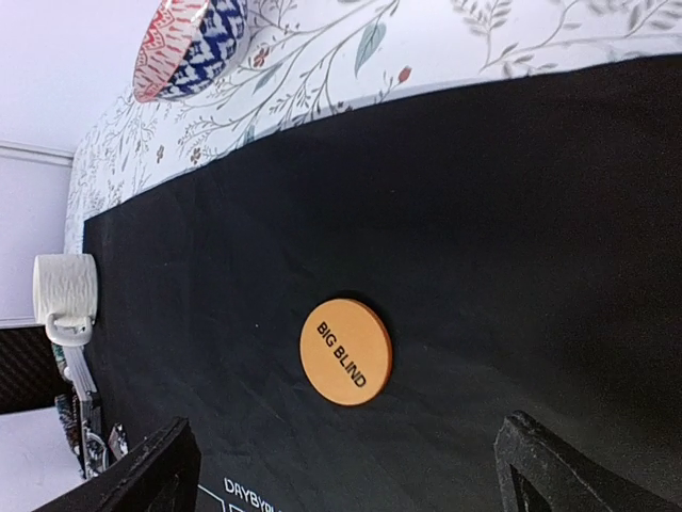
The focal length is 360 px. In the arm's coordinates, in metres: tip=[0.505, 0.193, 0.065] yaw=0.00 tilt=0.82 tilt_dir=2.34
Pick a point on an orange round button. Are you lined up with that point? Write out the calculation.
Orange round button: at (346, 352)
Spot straight below the gripper: (426, 395)
Gap right in the picture ≈ -0.036 m
Gap up in the picture ≈ 0.016 m
Picture right, in the arm's axes = (cos(yaw), sin(yaw)) = (cos(0.00), sin(0.00)) = (1.000, 0.000)
Picture up, in the arm's axes = (-sin(yaw), cos(yaw)) = (0.000, 1.000)
Move = gap right · picture right + gap up · picture up = -0.036 · (1.000, 0.000) + 0.016 · (0.000, 1.000) = (-0.036, 0.016) m
Target = tip + move = (0.505, 0.193) + (-0.036, 0.016) = (0.469, 0.209) m
Distance to move = √((-0.036)² + 0.016²) = 0.039 m
Lined up (within 0.02 m)? 0.039 ≥ 0.02, so no
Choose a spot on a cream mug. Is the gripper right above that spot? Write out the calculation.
Cream mug: at (65, 277)
Spot straight below the gripper: (426, 395)
Gap right in the picture ≈ -0.437 m
Gap up in the picture ≈ 0.061 m
Picture right, in the arm's axes = (cos(yaw), sin(yaw)) = (cos(0.00), sin(0.00)) = (1.000, 0.000)
Picture up, in the arm's axes = (-sin(yaw), cos(yaw)) = (0.000, 1.000)
Move = gap right · picture right + gap up · picture up = -0.437 · (1.000, 0.000) + 0.061 · (0.000, 1.000) = (-0.437, 0.061) m
Target = tip + move = (0.505, 0.193) + (-0.437, 0.061) = (0.068, 0.254) m
Distance to move = √((-0.437)² + 0.061²) = 0.441 m
Lined up (within 0.02 m)? 0.441 ≥ 0.02, so no
